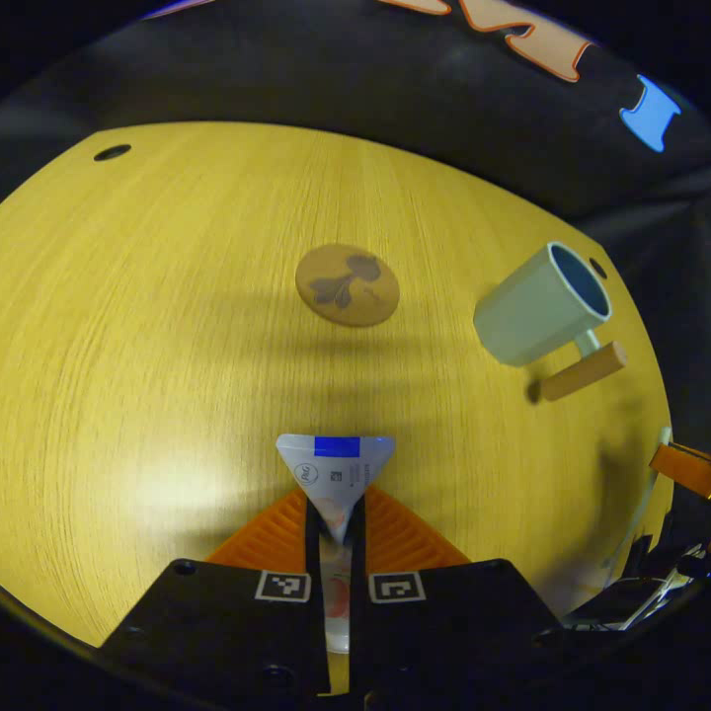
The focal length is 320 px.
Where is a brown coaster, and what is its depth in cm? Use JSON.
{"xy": [348, 284], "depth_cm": 23.3}
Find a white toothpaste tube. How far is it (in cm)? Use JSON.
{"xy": [335, 462], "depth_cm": 12.2}
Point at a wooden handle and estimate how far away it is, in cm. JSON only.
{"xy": [606, 361], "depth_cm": 15.2}
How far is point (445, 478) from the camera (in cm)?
19.3
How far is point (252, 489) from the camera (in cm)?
15.9
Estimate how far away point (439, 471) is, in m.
0.195
